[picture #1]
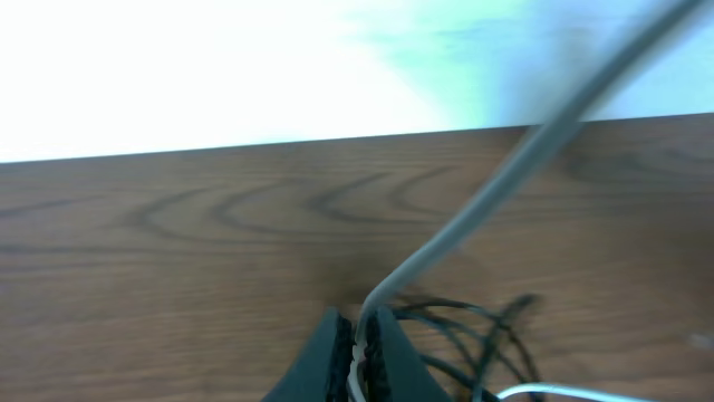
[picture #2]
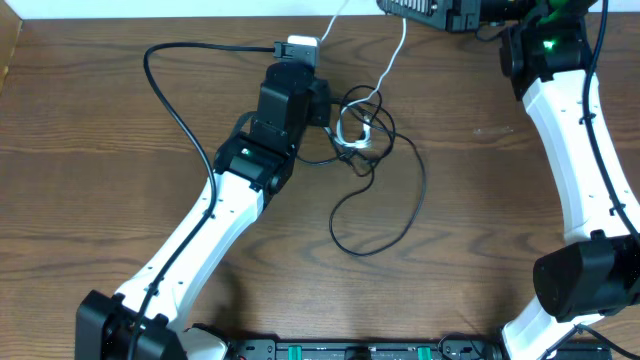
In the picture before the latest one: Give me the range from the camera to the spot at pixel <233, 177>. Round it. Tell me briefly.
44 centimeters.

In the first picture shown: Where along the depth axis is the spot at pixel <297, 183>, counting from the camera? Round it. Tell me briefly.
Roughly 44 centimeters from the viewpoint.

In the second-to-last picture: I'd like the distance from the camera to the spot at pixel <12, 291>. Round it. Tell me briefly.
About 34 centimeters from the camera.

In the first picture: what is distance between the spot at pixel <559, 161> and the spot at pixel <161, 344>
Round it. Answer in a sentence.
It comes to 51 centimeters.

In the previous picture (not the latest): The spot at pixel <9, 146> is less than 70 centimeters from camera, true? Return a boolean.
true

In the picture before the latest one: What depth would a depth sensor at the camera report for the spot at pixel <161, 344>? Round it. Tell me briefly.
32 centimeters, roughly.

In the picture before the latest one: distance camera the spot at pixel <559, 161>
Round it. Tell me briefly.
Around 48 centimeters.

